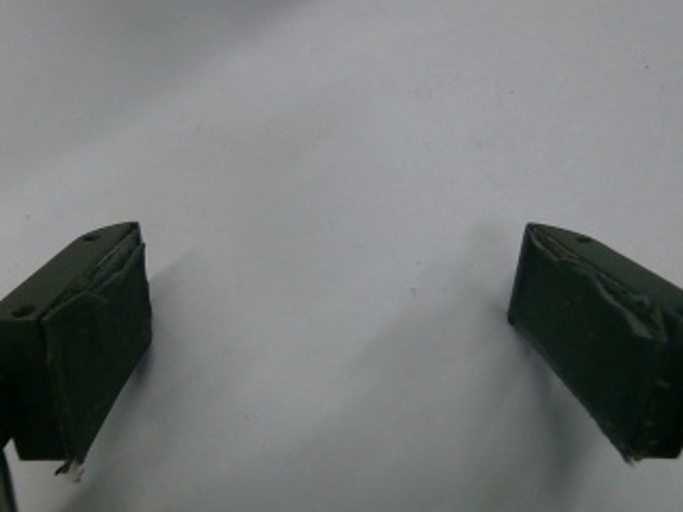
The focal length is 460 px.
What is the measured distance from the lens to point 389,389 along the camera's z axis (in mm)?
97

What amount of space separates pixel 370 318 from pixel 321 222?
0.086ft

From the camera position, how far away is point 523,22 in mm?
150

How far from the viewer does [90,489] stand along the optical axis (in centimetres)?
8.3

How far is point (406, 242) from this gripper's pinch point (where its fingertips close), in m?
0.016

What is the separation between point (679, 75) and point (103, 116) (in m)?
0.166

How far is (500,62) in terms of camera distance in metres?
0.141

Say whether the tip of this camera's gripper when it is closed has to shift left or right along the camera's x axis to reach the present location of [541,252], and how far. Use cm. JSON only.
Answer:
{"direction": "right", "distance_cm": 3.6}

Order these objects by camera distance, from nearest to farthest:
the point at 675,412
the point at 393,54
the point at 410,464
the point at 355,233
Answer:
1. the point at 675,412
2. the point at 410,464
3. the point at 355,233
4. the point at 393,54

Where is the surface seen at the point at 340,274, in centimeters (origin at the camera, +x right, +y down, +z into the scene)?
(-0.1, 0.4, 10.7)

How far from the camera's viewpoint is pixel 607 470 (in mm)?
94

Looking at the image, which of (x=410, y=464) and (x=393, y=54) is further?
(x=393, y=54)

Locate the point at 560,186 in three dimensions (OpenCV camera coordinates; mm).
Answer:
(56, -18, 123)

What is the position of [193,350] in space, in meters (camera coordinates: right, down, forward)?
(-0.032, 0.020, 0.096)

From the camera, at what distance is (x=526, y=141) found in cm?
12.9

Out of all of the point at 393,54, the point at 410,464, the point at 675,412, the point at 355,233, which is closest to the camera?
the point at 675,412

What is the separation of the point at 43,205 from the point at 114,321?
5.5cm

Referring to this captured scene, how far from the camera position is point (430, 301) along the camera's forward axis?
0.348 ft

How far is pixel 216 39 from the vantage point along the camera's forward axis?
0.136 m

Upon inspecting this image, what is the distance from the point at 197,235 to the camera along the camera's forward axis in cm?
10.8

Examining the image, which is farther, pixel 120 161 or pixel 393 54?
pixel 393 54

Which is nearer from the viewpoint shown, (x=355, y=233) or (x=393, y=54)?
(x=355, y=233)

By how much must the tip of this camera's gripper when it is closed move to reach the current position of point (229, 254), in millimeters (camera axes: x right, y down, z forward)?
(-26, -2, -5)

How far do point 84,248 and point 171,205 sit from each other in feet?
0.125

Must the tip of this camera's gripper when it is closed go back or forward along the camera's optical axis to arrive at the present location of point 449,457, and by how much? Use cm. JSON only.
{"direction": "back", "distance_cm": 2.0}

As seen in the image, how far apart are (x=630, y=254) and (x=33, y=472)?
0.451 feet

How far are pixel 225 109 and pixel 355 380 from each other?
0.262 feet
